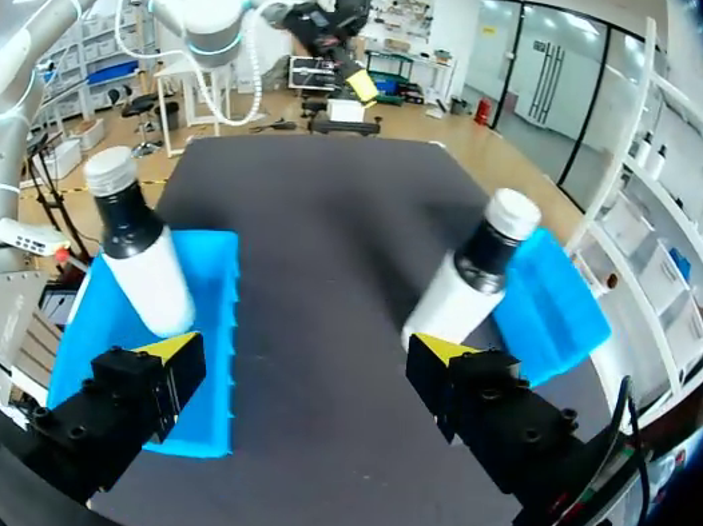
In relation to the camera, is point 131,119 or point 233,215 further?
point 131,119

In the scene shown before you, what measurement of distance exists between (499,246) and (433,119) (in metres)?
3.767

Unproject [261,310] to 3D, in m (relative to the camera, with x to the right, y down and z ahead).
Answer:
(-0.102, 0.056, 0.311)

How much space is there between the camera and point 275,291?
0.333m

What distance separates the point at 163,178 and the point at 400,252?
1940 millimetres

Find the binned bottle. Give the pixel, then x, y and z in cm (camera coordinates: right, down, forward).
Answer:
(141,247), at (-15.4, -0.8, 16.7)

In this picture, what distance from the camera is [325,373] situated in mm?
277

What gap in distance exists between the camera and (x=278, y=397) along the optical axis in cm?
25.0

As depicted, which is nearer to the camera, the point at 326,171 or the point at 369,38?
the point at 326,171

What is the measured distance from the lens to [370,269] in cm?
38.7

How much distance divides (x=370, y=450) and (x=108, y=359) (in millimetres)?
246

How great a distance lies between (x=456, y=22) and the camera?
3081 millimetres

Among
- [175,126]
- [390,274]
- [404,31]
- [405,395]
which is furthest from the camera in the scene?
[404,31]

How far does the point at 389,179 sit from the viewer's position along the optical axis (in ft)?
1.819

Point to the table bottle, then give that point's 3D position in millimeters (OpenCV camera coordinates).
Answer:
[475,274], at (99, 10, 212)

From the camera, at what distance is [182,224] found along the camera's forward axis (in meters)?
0.374

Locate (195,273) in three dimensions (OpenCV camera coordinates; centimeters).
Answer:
(-18.7, 1.5, 30.6)

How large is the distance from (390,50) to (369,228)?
4.280 meters

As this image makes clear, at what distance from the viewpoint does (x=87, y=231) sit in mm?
1157
